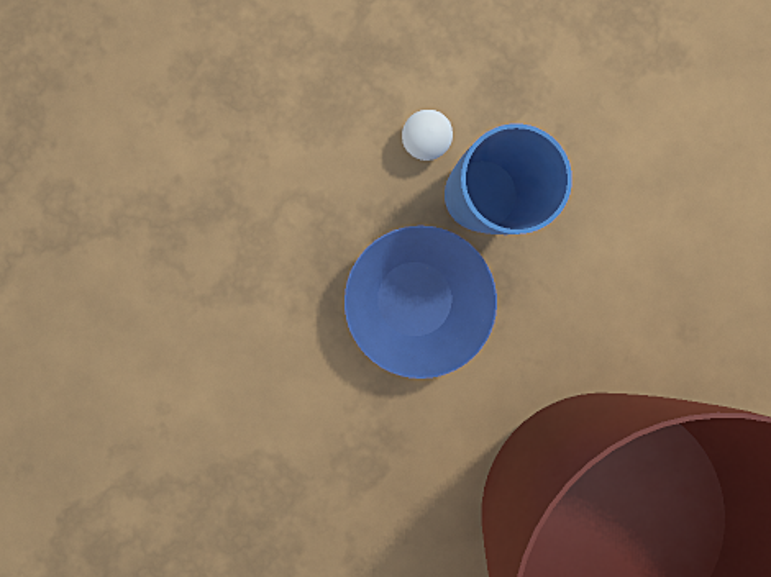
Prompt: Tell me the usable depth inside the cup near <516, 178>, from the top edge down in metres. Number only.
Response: 0.09

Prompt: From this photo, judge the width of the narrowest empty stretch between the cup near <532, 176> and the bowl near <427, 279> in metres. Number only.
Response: 0.01

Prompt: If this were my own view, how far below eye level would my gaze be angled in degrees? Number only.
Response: 84

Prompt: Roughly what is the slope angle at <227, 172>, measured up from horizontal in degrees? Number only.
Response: 0

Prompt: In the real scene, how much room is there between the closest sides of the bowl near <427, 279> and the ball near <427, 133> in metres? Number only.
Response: 0.06

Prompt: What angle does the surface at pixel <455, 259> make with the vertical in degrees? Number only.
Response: 40

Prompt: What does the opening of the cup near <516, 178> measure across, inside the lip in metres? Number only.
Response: 0.07

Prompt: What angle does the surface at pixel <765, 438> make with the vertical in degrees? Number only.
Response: 8

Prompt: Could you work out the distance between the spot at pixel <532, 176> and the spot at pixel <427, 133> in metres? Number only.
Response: 0.09

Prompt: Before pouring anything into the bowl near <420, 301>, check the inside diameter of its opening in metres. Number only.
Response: 0.11

